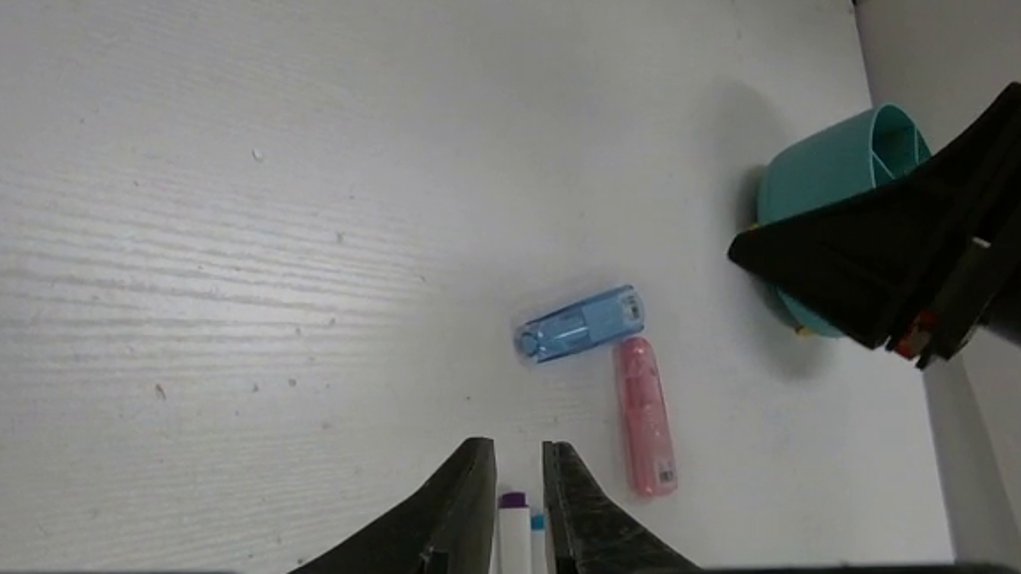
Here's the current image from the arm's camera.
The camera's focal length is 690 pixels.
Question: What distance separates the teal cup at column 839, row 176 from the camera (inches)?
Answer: 17 in

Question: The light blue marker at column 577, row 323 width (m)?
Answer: 0.02 m

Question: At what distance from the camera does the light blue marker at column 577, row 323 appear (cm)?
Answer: 34 cm

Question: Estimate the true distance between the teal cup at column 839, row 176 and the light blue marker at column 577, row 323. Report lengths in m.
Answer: 0.21 m

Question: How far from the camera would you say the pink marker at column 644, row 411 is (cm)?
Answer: 37 cm

